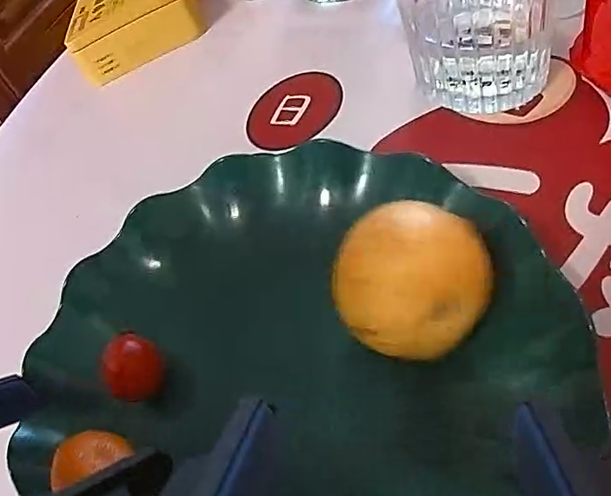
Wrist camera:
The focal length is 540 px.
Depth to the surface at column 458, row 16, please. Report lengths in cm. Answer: Roughly 22.2 centimeters.
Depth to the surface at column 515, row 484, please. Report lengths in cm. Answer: Roughly 15.1 centimeters.
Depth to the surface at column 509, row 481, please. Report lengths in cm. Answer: Roughly 15.3 centimeters.
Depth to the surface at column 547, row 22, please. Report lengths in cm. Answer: Roughly 22.4 centimeters.
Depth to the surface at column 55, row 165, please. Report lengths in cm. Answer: Roughly 35.4 centimeters.
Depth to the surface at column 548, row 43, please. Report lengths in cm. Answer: Roughly 23.4 centimeters.
